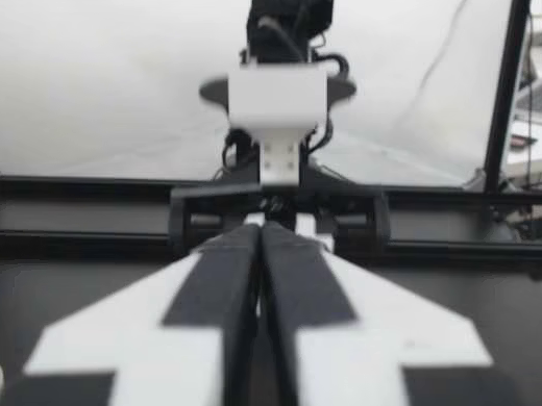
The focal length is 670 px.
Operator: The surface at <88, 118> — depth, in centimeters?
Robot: 81.9 cm
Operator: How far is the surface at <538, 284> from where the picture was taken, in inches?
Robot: 26.3 in
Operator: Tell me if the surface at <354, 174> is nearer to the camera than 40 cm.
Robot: no
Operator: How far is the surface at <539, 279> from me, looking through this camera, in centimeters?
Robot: 67.7 cm
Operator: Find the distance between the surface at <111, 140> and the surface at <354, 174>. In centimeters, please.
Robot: 32.1 cm
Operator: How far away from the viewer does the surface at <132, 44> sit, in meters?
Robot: 0.788 m
